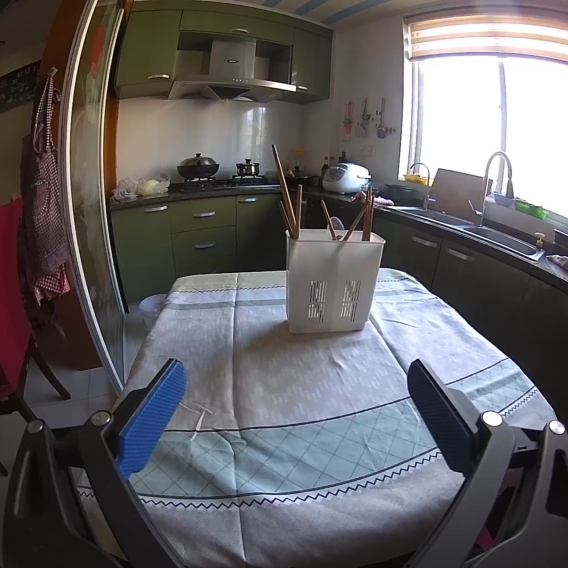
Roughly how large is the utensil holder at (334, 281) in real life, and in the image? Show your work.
Real span ≈ 14.0 cm
Opposite edges: (286, 281), (376, 284)
Span in the image = √((376 - 286)² + (284 - 281)²) = 90 px
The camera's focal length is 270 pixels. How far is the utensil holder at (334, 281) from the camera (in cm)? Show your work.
Distance = focal length · real span / span in the image = 270 · 14.0 / 90 = 42.0 cm
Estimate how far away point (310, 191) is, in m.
1.771
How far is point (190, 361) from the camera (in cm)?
35.8
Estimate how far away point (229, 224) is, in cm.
182.9
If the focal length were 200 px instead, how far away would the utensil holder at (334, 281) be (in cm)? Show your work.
Distance = focal length · real span / span in the image = 200 · 14.0 / 90 = 31.1 cm
